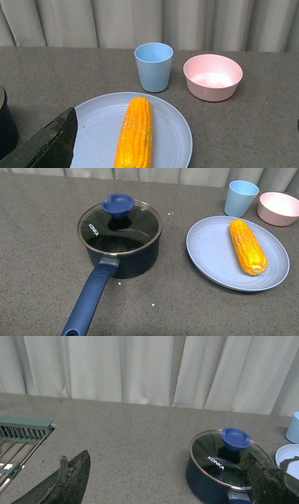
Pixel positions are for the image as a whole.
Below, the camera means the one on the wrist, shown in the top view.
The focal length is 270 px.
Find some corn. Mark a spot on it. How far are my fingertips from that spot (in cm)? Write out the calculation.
Where the fingertips would meet: pixel (181, 114), depth ≈ 10.0 cm
Corn: pixel (134, 139), depth ≈ 38.5 cm
Ahead = object depth − fingertip depth = 38.5 − 10.0 = 28.5 cm
Right of the fingertips ≈ -4.5 cm
Down from the fingertips ≈ 10.0 cm
Straight-line distance = √(ahead² + right² + down²) = √(28.5² + (-4.5)² + 10.0²) = 30.5 cm
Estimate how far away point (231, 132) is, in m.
0.463
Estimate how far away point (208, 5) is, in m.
0.683
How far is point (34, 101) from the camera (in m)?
0.539
